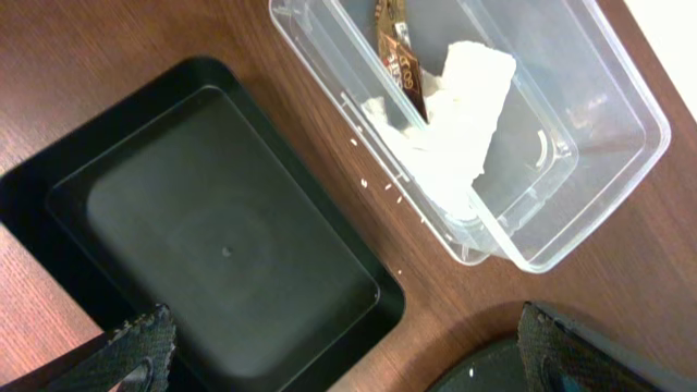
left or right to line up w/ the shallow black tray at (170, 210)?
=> Left
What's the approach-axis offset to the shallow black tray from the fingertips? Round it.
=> 19 centimetres
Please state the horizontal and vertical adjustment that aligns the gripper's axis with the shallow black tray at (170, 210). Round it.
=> Left 15 centimetres / down 7 centimetres
